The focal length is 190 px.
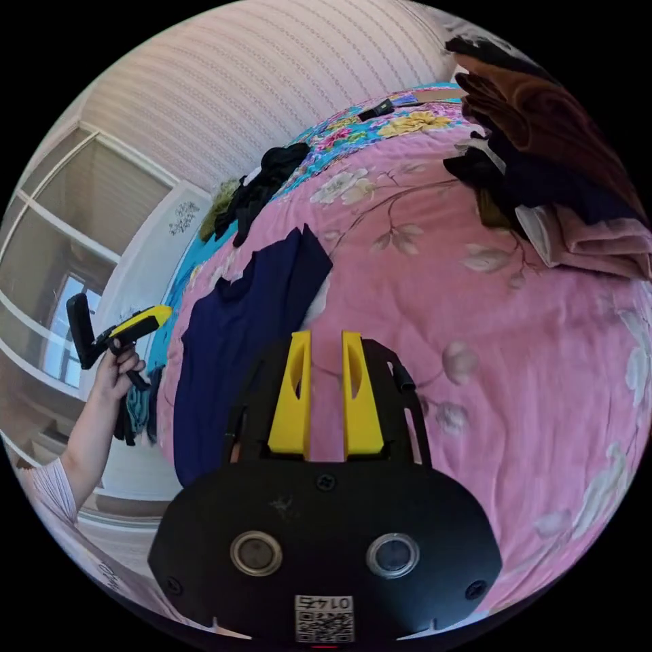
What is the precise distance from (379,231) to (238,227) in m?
0.463

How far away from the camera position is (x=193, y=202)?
115.2 centimetres

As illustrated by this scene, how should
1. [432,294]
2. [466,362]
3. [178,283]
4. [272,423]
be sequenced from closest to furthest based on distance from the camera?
[272,423], [466,362], [432,294], [178,283]

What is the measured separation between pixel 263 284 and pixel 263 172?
0.553 meters

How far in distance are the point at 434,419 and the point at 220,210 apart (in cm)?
125.6

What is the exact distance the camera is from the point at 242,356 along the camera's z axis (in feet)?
0.924

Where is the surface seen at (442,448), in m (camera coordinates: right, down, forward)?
(0.082, 0.083, 0.106)

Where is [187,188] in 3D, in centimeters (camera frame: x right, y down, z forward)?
(-123.7, -126.2, 110.0)

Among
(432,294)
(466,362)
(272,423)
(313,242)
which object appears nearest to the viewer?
(272,423)

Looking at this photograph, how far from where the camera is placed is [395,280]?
179mm

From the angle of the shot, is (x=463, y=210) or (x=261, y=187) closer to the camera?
(x=463, y=210)

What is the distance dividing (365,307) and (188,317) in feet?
2.045

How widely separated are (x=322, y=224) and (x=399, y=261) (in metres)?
0.159

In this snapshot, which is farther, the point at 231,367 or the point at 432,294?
the point at 231,367

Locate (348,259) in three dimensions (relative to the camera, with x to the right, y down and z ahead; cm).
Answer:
(2.6, -9.0, 22.3)

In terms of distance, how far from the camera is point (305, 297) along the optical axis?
241 mm

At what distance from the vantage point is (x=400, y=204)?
0.203 meters

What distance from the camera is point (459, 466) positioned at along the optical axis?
0.309ft

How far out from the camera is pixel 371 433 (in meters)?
0.062

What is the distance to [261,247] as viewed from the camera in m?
0.373

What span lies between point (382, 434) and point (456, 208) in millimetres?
239

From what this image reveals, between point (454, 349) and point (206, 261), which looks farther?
point (206, 261)

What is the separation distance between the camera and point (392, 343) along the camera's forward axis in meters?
0.159
